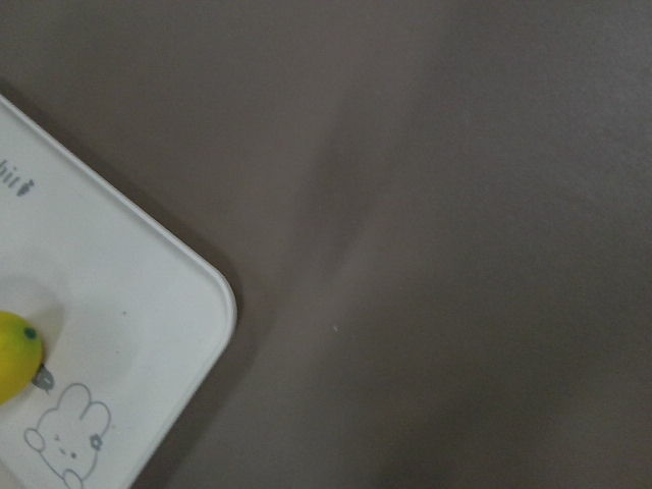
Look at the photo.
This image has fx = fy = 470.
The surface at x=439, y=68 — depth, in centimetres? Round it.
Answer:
Its depth is about 26 cm.
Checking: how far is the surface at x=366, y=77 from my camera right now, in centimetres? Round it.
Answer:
Around 27 cm.
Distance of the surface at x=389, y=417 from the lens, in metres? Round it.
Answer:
I'd estimate 0.26 m.
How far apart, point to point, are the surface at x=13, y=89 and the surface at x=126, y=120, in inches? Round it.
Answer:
I get 4 in.
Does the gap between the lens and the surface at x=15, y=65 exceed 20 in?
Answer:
no
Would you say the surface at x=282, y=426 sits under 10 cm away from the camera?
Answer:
no
